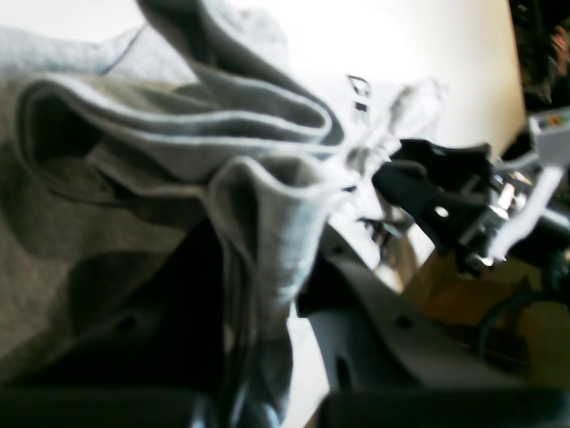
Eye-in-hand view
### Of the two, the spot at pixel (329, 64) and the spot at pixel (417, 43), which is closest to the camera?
The spot at pixel (329, 64)

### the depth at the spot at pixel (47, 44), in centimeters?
10.6 centimetres

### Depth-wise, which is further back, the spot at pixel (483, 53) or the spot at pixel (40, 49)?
The spot at pixel (483, 53)

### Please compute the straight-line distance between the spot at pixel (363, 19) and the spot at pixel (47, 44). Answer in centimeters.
24.1 centimetres

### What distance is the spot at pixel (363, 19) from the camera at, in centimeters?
26.9 centimetres

